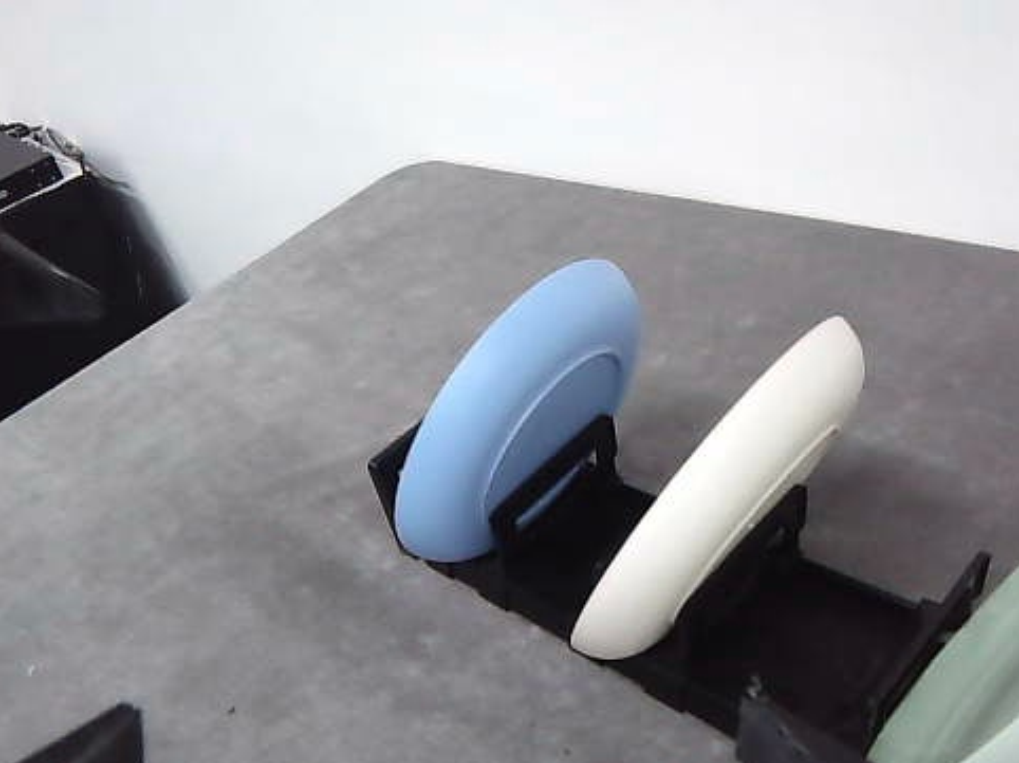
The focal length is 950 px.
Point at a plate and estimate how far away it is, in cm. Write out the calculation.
Pixel: (550, 368)
Edge pixels: (400, 537), (628, 282)
Apparent span = sqrt((628 - 400)**2 + (537 - 282)**2) = 342 px
Actual span ~ 18.6 cm
Depth = focal length * actual span / apparent span = 950 * 18.6 / 342 = 51.7 cm
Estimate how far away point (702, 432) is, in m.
0.659
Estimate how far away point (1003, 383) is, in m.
0.620
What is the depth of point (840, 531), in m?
0.564
